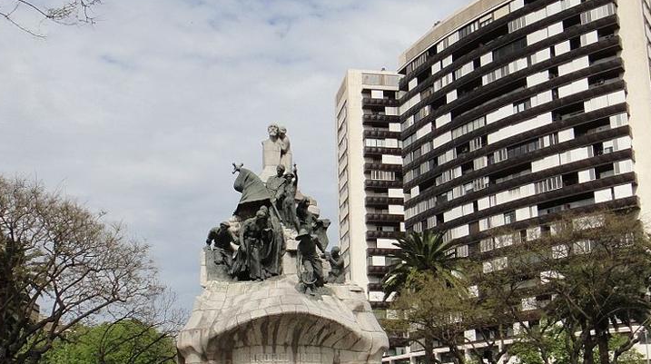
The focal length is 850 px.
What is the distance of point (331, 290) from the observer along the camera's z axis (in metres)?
25.5

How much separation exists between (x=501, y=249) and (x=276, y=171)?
22732mm

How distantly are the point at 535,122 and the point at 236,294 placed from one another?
5541 cm

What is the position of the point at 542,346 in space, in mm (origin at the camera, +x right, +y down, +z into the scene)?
(10608, 8022, 42087)

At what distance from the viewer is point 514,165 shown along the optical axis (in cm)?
7642

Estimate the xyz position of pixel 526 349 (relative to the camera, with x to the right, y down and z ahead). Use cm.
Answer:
(1124, 940, 4823)

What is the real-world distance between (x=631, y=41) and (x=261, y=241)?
54.6 metres

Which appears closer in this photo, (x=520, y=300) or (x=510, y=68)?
(x=520, y=300)

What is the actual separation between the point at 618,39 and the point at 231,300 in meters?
55.9

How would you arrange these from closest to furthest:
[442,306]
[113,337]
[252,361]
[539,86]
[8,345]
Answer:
[252,361]
[8,345]
[442,306]
[113,337]
[539,86]

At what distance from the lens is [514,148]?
3036 inches

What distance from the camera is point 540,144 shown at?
74.7 m

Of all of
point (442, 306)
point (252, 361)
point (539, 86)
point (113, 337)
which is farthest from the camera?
point (539, 86)

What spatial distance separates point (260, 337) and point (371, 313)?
397cm

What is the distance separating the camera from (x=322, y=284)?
25.5m

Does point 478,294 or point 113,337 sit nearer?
point 478,294

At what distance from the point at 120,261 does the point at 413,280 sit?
1757 cm

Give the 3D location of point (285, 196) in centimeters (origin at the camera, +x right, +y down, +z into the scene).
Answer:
(-125, 45, 2660)

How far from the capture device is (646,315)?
4406 centimetres

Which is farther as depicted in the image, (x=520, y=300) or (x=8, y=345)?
(x=520, y=300)

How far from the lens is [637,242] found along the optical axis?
4216cm

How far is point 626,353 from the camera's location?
2319 inches

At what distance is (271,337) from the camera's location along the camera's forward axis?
23.4 m
